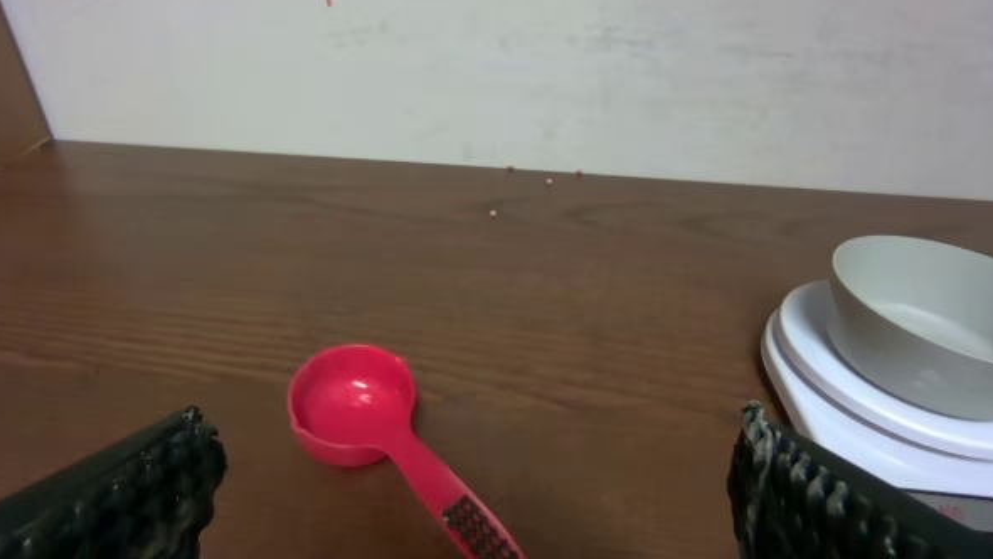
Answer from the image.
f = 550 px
Which side edge of the image, right or left, would the white scale @ [941, 457] reach if pushed sideways along the longest route out?
A: right
B: left
Answer: B
Shifting the gripper to the camera's left: is that moving closer to the red scoop @ [350, 388]?
A: yes
B: no
Answer: A
